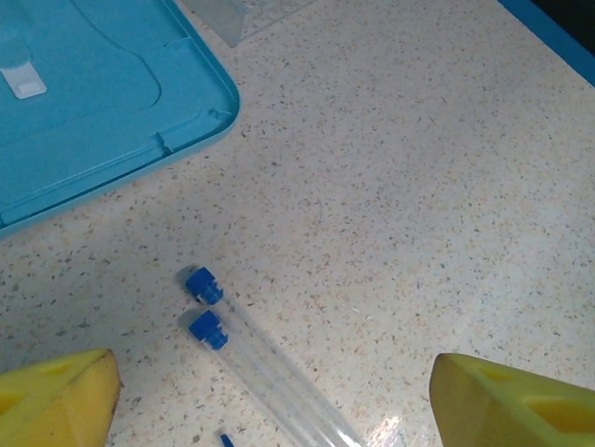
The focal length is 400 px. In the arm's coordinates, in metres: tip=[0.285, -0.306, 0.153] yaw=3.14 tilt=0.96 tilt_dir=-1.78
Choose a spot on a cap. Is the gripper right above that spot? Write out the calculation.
Cap: at (202, 284)
Going straight down, the gripper lands at: (200, 400)
Gap right in the picture ~ -0.005 m
Gap up in the picture ~ 0.060 m
Picture right, in the arm's axes = (cos(yaw), sin(yaw)) = (cos(3.14), sin(3.14)) = (-1.000, 0.002)
Picture up, in the arm's axes = (-sin(yaw), cos(yaw)) = (-0.002, -1.000)
Move = gap right * picture right + gap up * picture up = -0.005 * (-1.000, 0.002) + 0.060 * (-0.002, -1.000) = (0.005, -0.060) m
New position = tip + move = (0.285, -0.306) + (0.005, -0.060) = (0.290, -0.366) m
Length of the move = sqrt(0.005**2 + (-0.060)**2) = 0.060 m
Lined up (within 0.02 m)? 0.060 >= 0.02, so no
